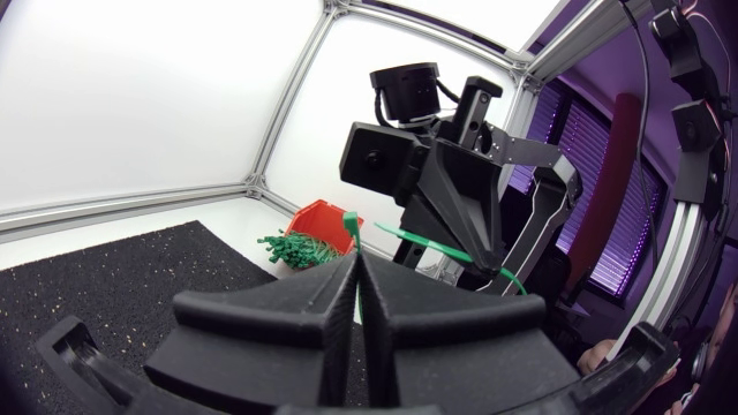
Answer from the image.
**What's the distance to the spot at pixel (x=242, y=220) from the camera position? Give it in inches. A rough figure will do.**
About 27 inches.

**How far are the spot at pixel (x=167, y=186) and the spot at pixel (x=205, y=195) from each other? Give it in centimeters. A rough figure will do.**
Best guess: 12 centimeters.

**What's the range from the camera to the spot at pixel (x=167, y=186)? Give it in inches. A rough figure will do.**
21 inches from the camera.

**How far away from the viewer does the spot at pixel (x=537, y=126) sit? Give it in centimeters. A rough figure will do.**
Looks like 213 centimeters.

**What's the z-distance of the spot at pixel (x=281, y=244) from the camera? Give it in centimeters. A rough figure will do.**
The camera is 47 centimeters from the spot at pixel (x=281, y=244).

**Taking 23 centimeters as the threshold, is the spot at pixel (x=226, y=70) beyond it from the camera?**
yes

